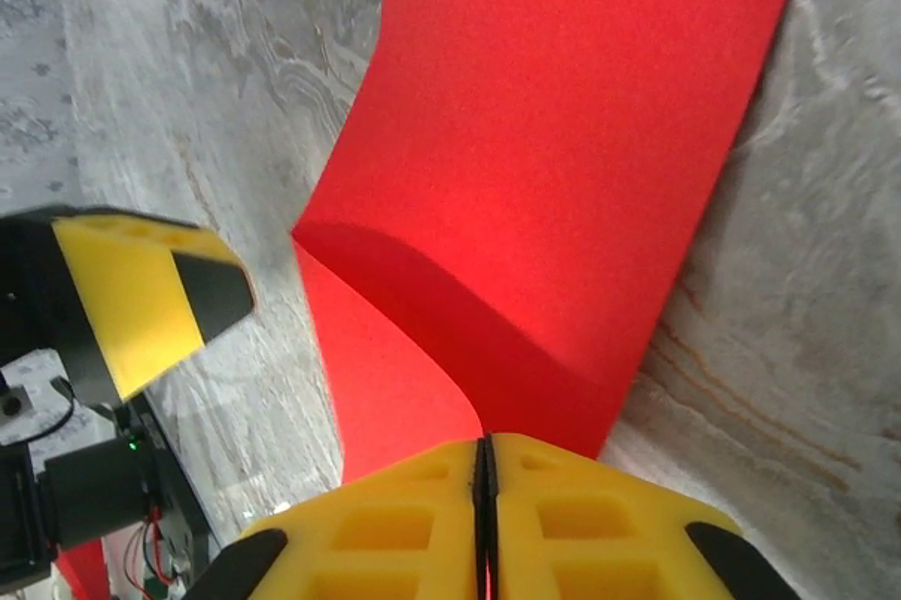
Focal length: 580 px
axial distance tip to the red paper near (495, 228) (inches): 1.6
